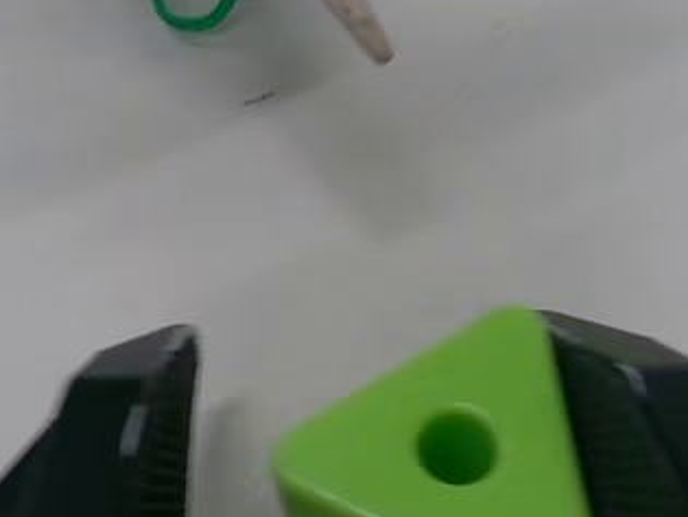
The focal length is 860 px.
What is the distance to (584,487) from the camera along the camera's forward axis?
8.1 cm

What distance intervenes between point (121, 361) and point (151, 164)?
0.058 metres

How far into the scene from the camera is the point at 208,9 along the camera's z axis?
0.532 feet

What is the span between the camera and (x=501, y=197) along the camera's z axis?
128 mm

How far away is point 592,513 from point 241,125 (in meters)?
0.087

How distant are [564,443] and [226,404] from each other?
0.143 ft

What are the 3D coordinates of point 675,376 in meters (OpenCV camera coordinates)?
(0.029, 0.010, 0.077)

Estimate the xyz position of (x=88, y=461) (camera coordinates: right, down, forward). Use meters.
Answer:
(-0.021, 0.017, 0.070)

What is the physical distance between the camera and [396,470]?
8.2 cm

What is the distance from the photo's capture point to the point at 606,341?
0.292 ft

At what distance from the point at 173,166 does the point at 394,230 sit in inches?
1.50

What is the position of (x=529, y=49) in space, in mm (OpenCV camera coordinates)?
(31, -35, 147)

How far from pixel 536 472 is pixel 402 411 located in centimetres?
1.4

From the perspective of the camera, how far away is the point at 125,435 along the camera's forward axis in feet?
0.239

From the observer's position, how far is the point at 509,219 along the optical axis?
0.410 feet

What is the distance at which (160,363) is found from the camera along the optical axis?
0.284 ft

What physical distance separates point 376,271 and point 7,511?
6.6cm

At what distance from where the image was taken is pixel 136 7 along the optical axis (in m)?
0.164
